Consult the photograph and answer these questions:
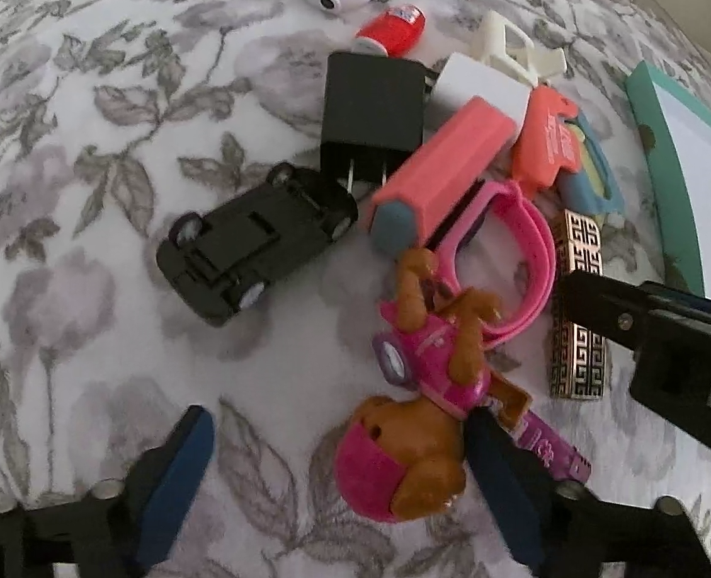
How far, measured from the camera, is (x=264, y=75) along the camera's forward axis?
172 millimetres

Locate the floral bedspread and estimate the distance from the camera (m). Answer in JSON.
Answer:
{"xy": [22, 192], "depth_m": 0.140}

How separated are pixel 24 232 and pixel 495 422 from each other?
8.31 inches

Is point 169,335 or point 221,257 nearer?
point 221,257

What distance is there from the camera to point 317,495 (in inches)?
4.79

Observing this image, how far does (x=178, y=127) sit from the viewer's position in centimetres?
15.8

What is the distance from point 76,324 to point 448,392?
142 millimetres

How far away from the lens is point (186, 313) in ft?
0.442

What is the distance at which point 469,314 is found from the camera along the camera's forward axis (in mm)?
108

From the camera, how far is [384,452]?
9.6 cm

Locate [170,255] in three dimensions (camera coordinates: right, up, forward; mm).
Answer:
(-56, 11, 108)

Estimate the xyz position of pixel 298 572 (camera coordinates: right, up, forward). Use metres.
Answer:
(-0.019, -0.102, 0.111)

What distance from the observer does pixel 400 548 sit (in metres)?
0.118

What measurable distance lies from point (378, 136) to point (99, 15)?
23.9 centimetres

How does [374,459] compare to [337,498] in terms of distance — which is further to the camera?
[337,498]

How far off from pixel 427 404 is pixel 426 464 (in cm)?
1.7

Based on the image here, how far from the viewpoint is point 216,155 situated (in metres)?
0.156

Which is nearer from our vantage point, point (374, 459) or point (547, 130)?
point (374, 459)
